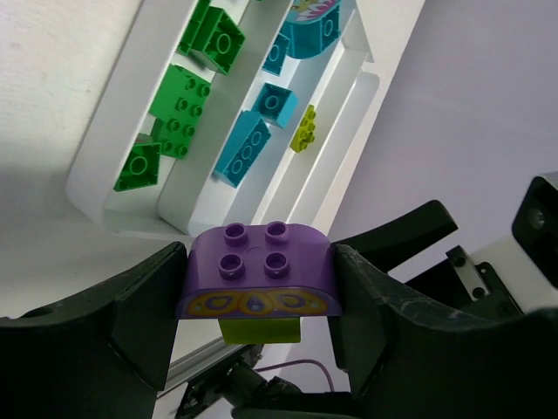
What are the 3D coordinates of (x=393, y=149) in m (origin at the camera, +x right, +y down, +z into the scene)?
(0.243, -0.127, 0.686)

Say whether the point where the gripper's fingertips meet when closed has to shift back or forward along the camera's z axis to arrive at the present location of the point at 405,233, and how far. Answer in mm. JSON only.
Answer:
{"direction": "forward", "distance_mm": 41}

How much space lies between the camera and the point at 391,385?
76mm

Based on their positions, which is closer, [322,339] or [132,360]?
[132,360]

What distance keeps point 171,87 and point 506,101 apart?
606 mm

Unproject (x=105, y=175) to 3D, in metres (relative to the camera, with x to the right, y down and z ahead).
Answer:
(-0.096, -0.021, 0.196)

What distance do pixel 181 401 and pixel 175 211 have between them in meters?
0.34

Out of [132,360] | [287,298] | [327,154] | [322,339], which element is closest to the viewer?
[132,360]

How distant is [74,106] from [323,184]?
35.5 centimetres

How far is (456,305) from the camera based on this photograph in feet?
0.63

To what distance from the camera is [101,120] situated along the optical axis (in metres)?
0.20

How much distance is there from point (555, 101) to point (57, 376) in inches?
29.10

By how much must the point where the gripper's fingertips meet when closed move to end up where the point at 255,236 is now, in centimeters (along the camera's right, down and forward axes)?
(-0.1, -0.8, -1.6)

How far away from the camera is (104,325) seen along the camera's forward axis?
0.250ft

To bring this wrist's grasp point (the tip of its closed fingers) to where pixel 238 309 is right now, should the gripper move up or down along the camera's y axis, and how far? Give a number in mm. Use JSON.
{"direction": "down", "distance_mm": 18}

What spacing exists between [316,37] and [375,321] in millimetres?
273

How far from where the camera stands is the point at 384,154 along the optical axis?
69.4 cm

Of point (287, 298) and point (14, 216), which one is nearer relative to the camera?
point (287, 298)

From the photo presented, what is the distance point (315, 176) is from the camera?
1.653ft

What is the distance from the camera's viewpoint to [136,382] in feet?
0.31

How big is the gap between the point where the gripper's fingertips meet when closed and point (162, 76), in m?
0.12

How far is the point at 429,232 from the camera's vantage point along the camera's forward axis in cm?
18.5

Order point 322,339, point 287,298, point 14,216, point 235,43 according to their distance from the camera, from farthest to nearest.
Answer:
point 322,339
point 235,43
point 14,216
point 287,298

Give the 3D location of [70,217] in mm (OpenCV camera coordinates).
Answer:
(-136, 3, 228)

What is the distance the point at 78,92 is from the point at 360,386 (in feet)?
0.69

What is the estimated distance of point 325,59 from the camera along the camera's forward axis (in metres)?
0.35

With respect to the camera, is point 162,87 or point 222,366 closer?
point 162,87
